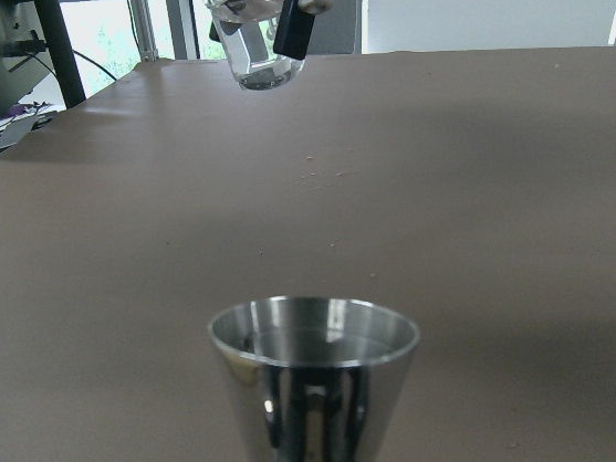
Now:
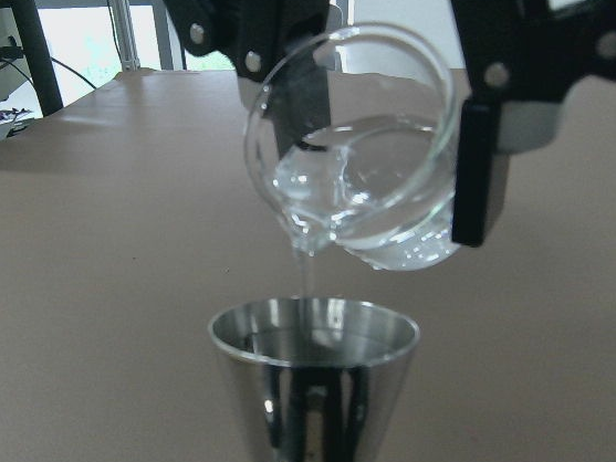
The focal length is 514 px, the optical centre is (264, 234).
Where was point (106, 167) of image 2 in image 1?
[132, 156]
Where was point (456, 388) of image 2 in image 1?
[488, 363]
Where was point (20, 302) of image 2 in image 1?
[59, 287]
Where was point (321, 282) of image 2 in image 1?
[350, 264]
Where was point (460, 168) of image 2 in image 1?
moved
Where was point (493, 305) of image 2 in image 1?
[523, 283]
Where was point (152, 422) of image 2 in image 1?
[193, 398]
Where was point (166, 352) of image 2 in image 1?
[203, 332]
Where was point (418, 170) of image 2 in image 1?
moved
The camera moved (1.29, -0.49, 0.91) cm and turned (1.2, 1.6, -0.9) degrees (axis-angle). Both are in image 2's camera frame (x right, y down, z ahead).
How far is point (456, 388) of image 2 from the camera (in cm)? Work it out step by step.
Match in image 1: (488, 363)
Lens distortion: small
With the camera's turn undone = (488, 363) rotated by (-1.2, -1.6, 0.9) degrees = (470, 376)
Disparity in x = 470 - 456 = 14 px
Pixels from centre = 470 - 264 = 206 px
Depth = (focal length * move right - pixels from centre * move ahead) / disparity = (514 * 1.29 - 206 * 0.91) / 14 = (663.06 - 187.46) / 14 = 475.6 / 14 = 34.0 cm
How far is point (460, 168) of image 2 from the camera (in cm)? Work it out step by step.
Match in image 1: it moved, so can't triangulate
Estimated depth ~ 12.5 cm
